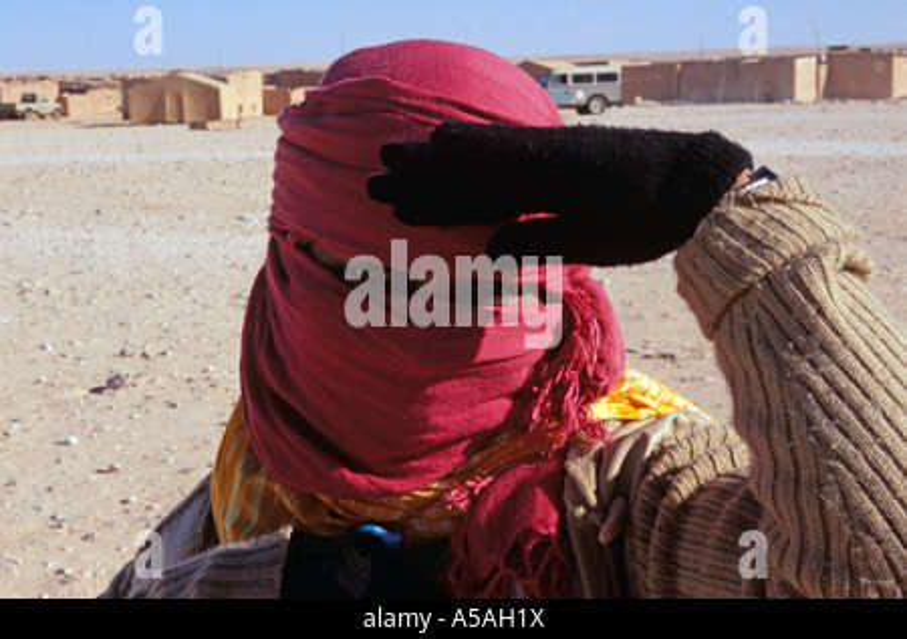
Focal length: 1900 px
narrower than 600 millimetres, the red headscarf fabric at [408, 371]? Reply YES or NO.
YES
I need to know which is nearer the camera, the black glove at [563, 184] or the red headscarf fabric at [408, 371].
Of the black glove at [563, 184] and the red headscarf fabric at [408, 371], the shallower in depth is the black glove.
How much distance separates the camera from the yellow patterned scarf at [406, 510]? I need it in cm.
The yellow patterned scarf at [406, 510] is at a depth of 133.7 centimetres.
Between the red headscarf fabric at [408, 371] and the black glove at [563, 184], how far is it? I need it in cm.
distance from the black glove at [563, 184] to the red headscarf fabric at [408, 371] is roughly 24.4 centimetres
